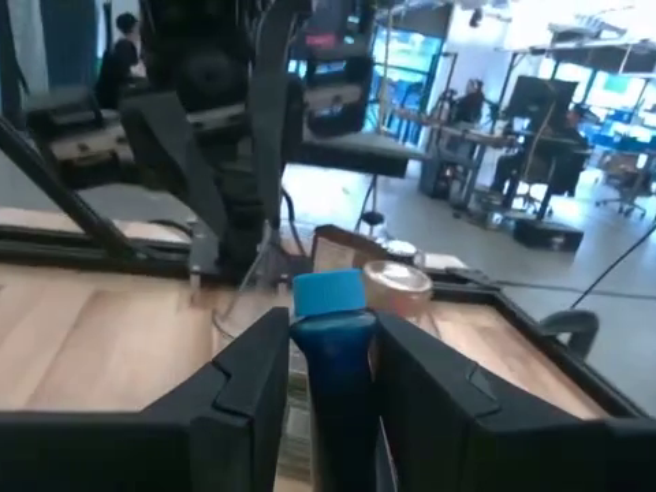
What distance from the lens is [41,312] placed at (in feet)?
1.369

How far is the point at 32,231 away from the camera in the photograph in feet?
1.740

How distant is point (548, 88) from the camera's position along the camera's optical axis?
4286mm

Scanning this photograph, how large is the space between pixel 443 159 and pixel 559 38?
64.92 inches

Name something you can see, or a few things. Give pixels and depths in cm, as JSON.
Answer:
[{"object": "blue cap", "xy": [331, 295], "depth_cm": 9.8}]

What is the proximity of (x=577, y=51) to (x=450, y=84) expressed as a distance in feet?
4.134

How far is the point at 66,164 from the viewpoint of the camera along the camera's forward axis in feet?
0.746

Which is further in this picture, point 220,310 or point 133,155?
point 220,310

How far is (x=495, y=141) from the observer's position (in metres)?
4.738

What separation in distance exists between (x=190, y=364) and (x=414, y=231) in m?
3.743

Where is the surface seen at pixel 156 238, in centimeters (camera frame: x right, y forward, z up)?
(-25.2, 63.4, 1.1)

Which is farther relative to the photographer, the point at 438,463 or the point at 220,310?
the point at 220,310

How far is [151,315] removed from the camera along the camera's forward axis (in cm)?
45.2

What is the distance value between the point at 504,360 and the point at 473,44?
16.986 feet

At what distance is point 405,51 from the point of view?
5089 mm

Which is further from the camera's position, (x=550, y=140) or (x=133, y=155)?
(x=550, y=140)

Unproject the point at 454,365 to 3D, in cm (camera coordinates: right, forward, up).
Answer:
(2.1, 7.5, -2.0)

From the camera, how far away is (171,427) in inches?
1.34
